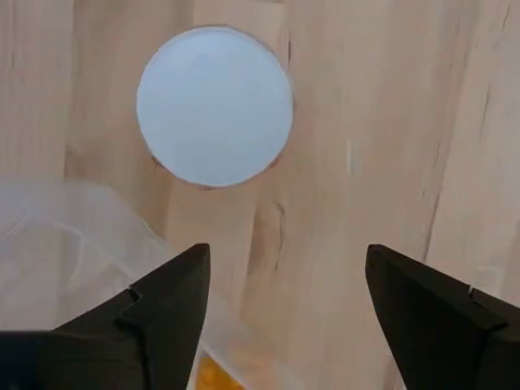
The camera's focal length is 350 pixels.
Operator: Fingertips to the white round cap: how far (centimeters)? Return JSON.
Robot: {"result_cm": 5.4}
